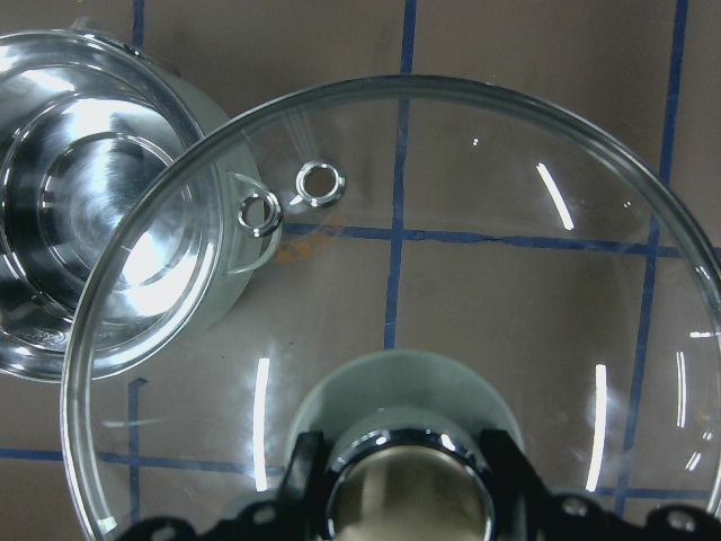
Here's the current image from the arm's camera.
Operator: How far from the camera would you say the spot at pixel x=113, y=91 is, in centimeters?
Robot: approximately 39 cm
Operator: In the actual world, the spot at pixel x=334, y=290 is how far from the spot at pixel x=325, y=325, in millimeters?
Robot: approximately 34 mm
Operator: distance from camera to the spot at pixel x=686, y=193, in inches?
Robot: approximately 18 in
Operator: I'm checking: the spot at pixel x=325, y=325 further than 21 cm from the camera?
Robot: yep
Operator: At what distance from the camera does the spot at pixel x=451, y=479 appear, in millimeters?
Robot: approximately 125 mm
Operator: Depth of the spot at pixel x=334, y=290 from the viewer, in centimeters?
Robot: approximately 49 cm
